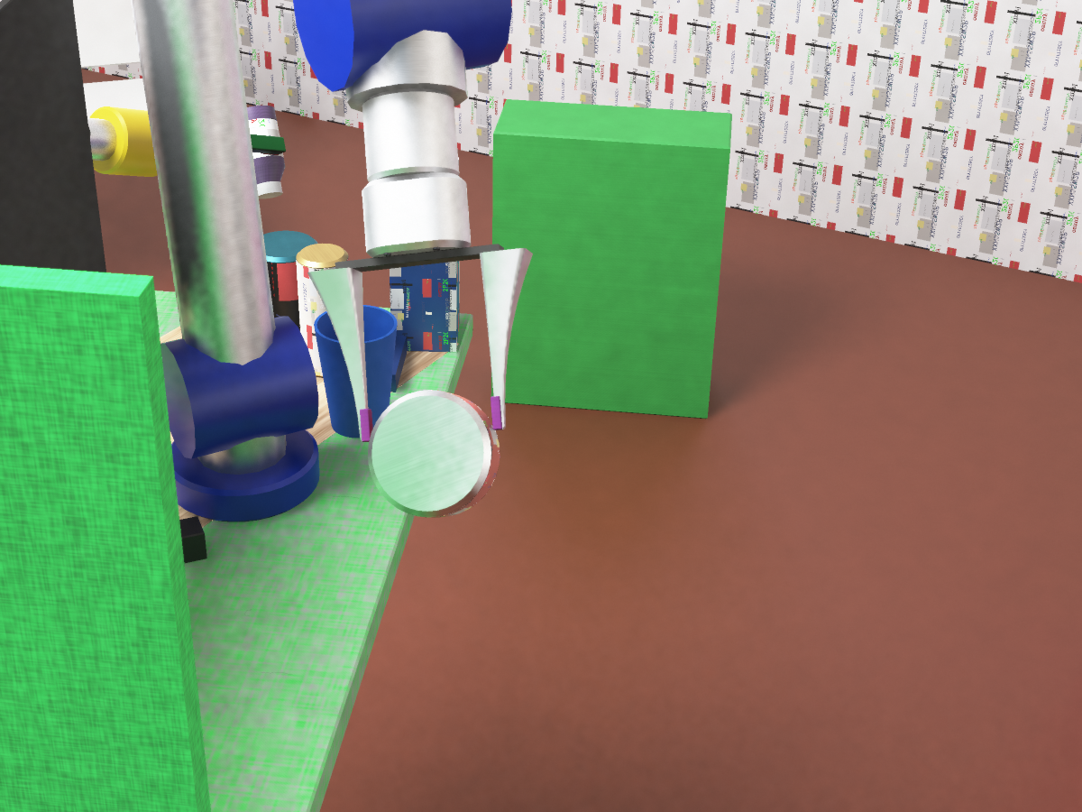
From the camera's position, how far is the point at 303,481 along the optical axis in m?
1.533

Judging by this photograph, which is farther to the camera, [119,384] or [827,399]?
[827,399]

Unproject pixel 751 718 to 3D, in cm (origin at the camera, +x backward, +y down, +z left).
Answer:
(-269.0, 50.4, -34.0)

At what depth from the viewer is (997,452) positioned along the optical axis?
3.401m

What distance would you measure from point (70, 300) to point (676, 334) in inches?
106.59

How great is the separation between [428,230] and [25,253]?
1.218 ft

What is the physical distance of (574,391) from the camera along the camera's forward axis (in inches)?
137.28

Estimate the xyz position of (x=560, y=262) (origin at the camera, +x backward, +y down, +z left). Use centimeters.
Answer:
(-334.0, -28.6, -3.9)

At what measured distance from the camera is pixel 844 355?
3.740m

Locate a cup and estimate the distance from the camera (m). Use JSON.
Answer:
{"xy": [375, 364], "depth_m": 1.601}

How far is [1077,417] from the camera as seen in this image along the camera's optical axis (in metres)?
3.528

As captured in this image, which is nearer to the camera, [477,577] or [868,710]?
[868,710]

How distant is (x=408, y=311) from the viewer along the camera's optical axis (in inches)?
69.87

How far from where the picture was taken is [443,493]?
110.4cm

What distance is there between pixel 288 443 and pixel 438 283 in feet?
0.923

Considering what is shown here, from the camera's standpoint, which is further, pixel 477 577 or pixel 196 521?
pixel 477 577

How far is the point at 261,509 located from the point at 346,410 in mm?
159

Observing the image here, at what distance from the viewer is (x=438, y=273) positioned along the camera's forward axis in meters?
1.752
